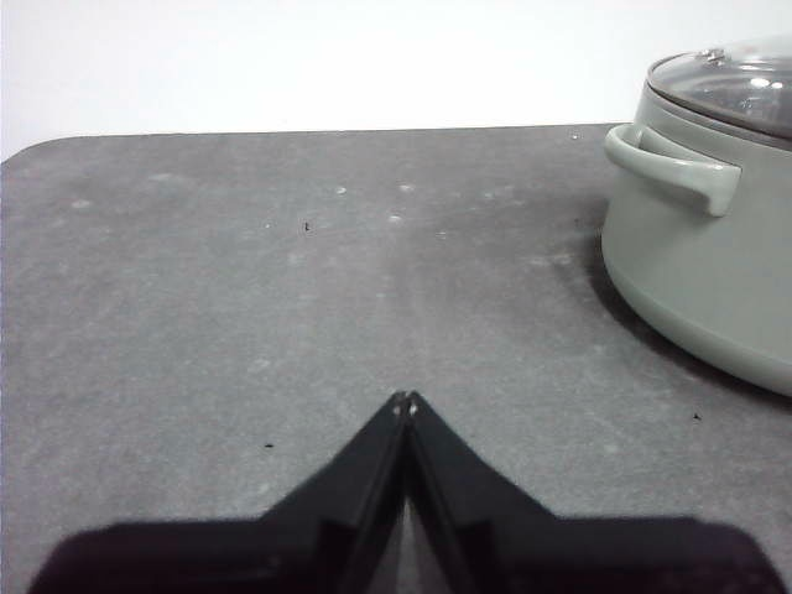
sideways and up-down TCP shift to the pot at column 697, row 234 (cm)	14.6 to the right, 0.2 up
the pot depth along approach from the jaw tips (cm)	16.1
